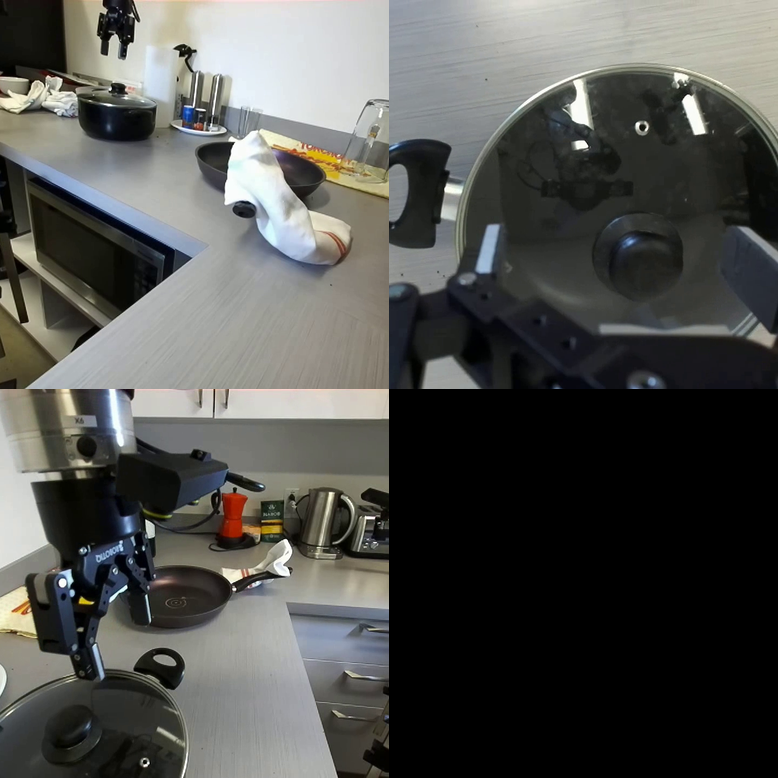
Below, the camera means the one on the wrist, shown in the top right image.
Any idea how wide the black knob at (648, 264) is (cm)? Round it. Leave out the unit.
6
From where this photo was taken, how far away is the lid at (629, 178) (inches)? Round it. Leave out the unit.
11
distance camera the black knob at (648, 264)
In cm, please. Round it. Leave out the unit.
26
